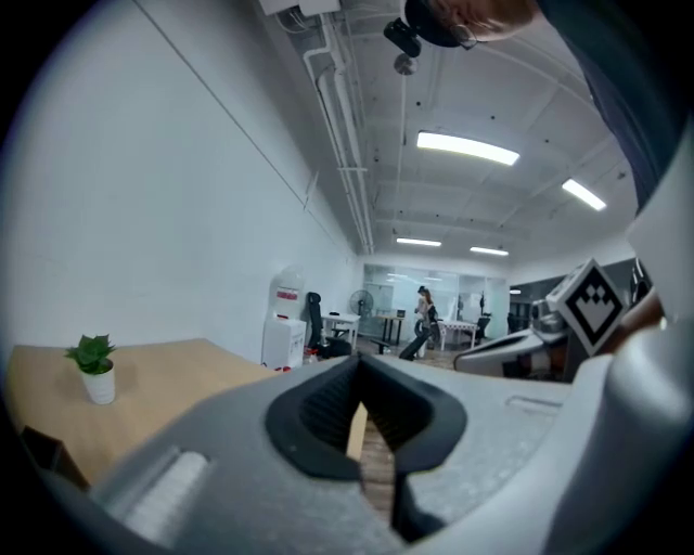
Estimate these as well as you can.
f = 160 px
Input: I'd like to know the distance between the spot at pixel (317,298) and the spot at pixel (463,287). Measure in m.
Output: 4.2
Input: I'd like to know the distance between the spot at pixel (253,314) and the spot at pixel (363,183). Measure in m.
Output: 2.2
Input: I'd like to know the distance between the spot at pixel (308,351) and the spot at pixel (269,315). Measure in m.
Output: 0.6
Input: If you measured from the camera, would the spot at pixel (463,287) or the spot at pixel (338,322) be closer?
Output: spot at pixel (338,322)
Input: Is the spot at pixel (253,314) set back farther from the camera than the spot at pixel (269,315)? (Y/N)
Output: N
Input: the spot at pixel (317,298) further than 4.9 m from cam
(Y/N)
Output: N
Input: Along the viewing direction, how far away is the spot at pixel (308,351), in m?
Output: 1.7
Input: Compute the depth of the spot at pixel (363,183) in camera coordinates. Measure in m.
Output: 2.2
